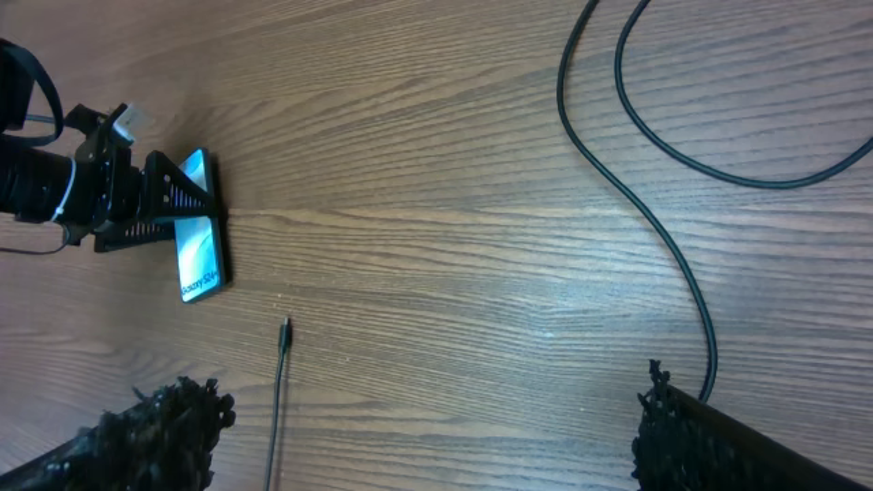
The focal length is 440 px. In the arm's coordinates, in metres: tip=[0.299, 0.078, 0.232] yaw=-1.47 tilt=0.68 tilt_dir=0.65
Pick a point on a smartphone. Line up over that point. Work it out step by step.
Smartphone: pixel (198, 251)
Going straight down, the gripper lands at: (566, 335)
Error right in the image ≈ -0.368 m
Error up in the image ≈ 0.074 m
Image right, in the arm's axes = (cos(yaw), sin(yaw)) = (cos(-1.47), sin(-1.47)) = (0.101, -0.995)
Image up, in the arm's axes = (-sin(yaw), cos(yaw)) = (0.995, 0.101)
Move = error right · image right + error up · image up = -0.368 · (0.101, -0.995) + 0.074 · (0.995, 0.101) = (0.036, 0.374) m
Goal = tip + move = (0.299, 0.078) + (0.036, 0.374) = (0.335, 0.452) m
Distance to move = √(0.036² + 0.374²) = 0.376 m
Lined up already (within 0.02 m)? 0.376 ≥ 0.02, so no
